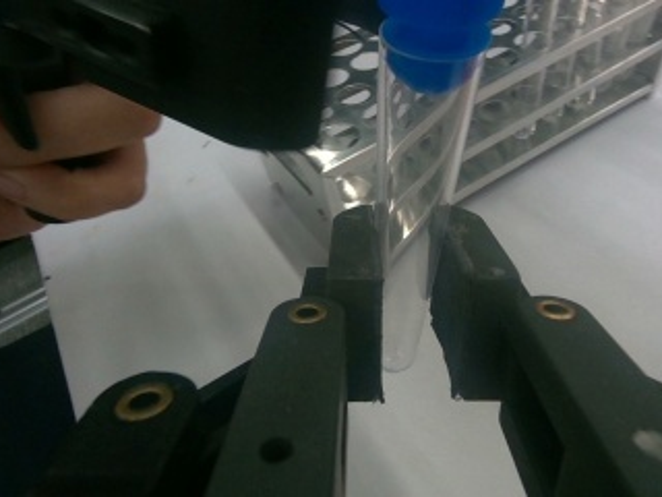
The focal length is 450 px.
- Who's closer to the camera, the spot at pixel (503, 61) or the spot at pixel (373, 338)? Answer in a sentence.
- Comparing the spot at pixel (503, 61) with the spot at pixel (373, 338), the nearer to the camera is the spot at pixel (373, 338).
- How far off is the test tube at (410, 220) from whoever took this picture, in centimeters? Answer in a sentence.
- The z-distance from the camera to the test tube at (410, 220) is 7.3 cm.
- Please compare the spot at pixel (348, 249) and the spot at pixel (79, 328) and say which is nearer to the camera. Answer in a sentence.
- In the comparison between the spot at pixel (348, 249) and the spot at pixel (79, 328), the closer to the camera is the spot at pixel (348, 249).
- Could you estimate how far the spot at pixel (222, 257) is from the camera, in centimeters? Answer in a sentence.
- The camera is separated from the spot at pixel (222, 257) by 26.6 cm.
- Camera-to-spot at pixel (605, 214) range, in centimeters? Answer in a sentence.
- The camera sees the spot at pixel (605, 214) at a depth of 22.9 cm.
